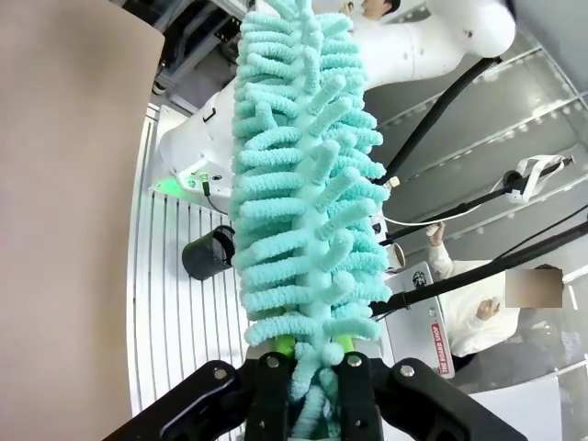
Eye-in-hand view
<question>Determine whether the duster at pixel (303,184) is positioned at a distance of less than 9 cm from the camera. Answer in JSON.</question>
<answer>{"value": false}</answer>
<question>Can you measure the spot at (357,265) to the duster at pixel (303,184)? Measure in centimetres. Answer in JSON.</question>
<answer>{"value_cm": 3.7}</answer>
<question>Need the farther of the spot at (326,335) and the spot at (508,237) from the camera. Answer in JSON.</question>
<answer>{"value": "spot at (508,237)"}</answer>
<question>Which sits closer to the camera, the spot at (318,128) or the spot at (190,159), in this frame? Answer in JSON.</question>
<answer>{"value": "spot at (318,128)"}</answer>
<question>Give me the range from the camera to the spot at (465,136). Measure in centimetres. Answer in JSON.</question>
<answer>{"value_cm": 236.5}</answer>
